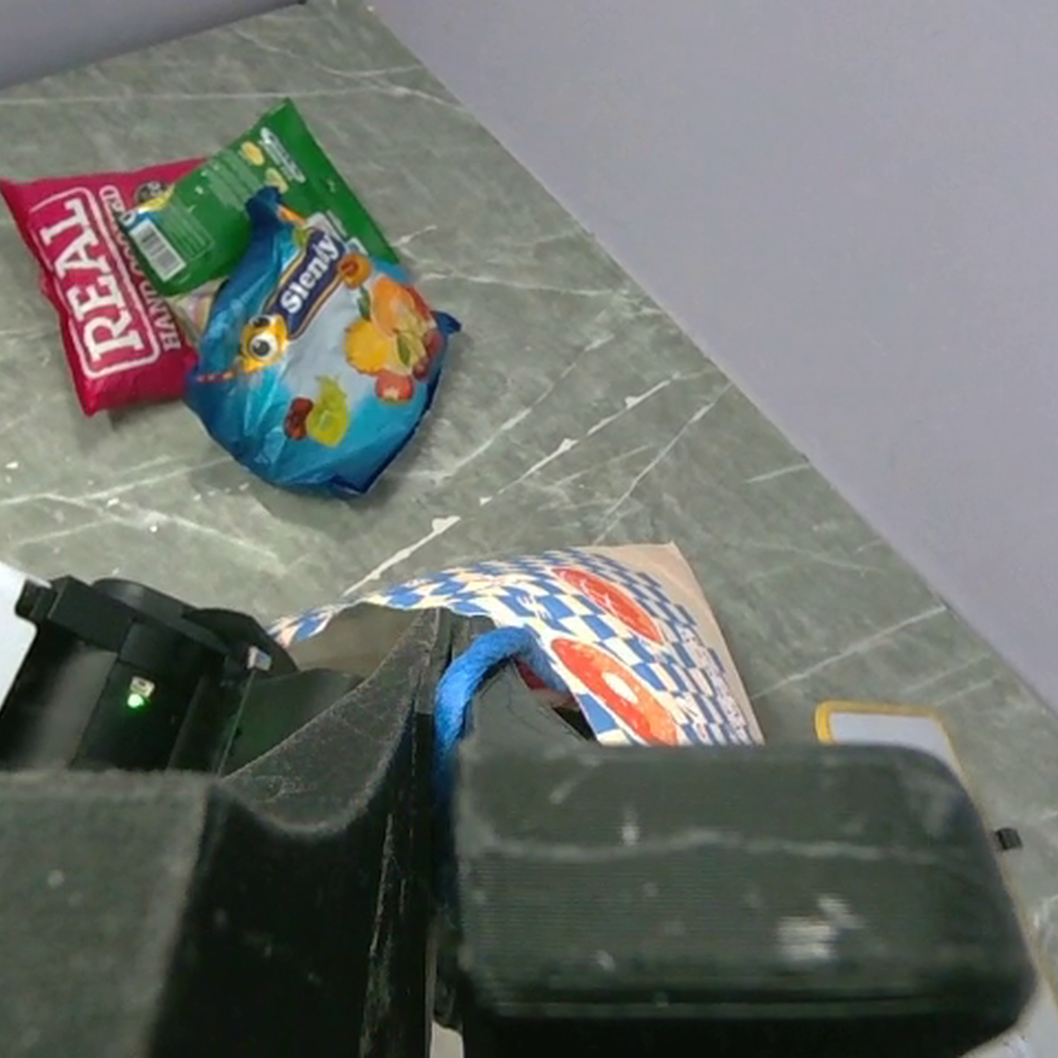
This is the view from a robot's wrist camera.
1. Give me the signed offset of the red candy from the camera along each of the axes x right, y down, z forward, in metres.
(-0.235, -0.111, 0.560)
